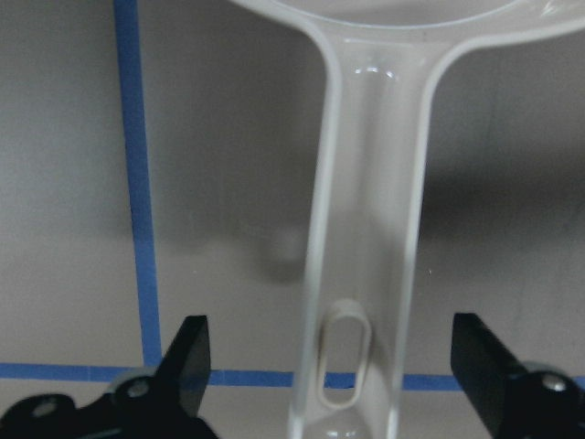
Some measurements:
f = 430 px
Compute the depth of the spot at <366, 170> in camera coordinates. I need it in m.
0.184 m
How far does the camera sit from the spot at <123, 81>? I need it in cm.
18.3 cm
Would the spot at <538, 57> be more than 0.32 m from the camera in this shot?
Nope
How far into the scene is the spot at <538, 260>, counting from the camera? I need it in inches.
8.2 in
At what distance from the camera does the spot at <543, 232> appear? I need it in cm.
20.4 cm
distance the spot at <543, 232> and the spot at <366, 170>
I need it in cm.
9.5 cm
